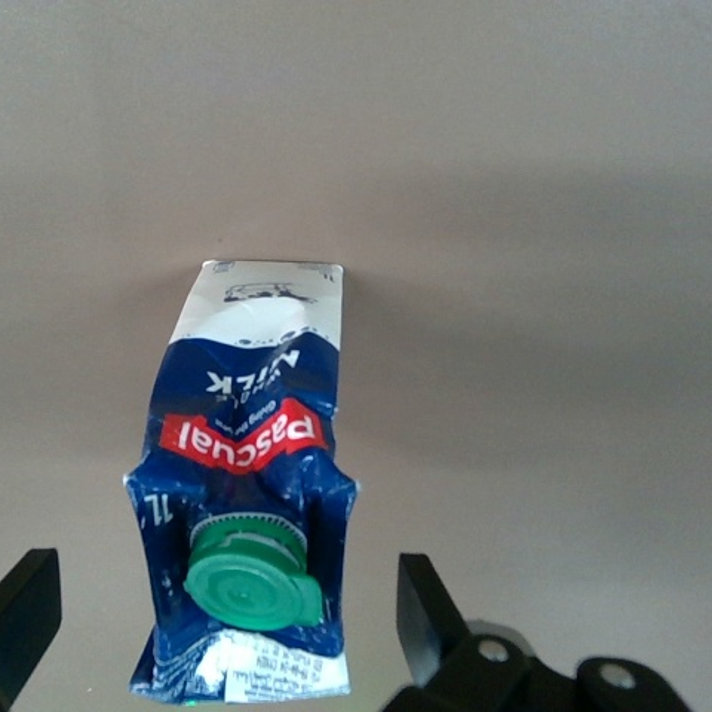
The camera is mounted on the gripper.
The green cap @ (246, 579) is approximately 3 centimeters in width.
